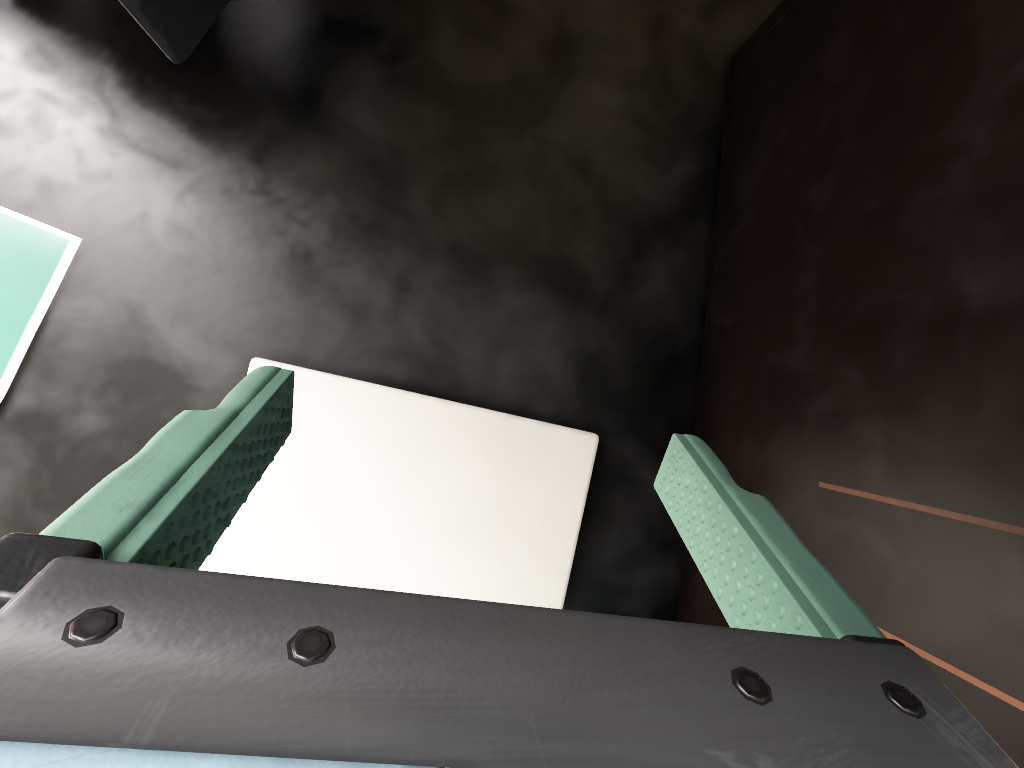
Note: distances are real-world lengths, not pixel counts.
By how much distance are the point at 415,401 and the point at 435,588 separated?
10.0 cm

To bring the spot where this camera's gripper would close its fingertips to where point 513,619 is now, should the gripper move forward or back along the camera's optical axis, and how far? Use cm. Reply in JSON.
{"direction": "back", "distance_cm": 9.0}

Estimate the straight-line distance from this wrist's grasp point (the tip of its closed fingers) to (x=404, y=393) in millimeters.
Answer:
129

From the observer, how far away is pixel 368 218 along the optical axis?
28.8 centimetres

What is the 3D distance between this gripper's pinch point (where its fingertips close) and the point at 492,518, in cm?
13.7

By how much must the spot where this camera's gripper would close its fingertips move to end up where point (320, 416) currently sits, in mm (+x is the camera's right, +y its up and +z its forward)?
(-91, -2, 111)

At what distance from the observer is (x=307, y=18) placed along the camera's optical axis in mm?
285

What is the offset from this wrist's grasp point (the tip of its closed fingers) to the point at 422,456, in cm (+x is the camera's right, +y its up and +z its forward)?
(-4.0, -2.4, 11.9)

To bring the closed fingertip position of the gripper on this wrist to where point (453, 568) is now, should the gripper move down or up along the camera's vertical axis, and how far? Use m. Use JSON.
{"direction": "down", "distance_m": 0.084}

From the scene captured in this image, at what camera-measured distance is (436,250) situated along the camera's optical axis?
294 millimetres

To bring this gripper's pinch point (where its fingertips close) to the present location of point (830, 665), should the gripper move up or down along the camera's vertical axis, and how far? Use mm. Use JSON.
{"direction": "down", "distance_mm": 22}

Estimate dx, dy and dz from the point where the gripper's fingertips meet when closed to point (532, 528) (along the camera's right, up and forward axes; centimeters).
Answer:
(1.8, -6.5, 12.7)

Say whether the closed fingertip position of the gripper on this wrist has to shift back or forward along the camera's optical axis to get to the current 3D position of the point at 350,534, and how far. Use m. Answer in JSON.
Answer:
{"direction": "forward", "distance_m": 0.112}

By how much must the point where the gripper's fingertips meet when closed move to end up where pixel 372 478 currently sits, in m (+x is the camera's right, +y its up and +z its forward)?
(-0.066, -0.035, 0.115)

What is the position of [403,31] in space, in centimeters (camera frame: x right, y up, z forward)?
(-6.2, 20.3, 29.3)

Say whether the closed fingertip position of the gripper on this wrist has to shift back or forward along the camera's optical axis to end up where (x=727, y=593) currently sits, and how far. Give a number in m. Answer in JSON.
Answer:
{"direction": "back", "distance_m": 0.036}

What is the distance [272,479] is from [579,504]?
0.16m

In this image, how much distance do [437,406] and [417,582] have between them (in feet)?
0.31

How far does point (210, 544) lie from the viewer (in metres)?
0.10

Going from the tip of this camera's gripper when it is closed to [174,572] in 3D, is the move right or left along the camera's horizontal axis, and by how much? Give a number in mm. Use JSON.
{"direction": "left", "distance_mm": 31}
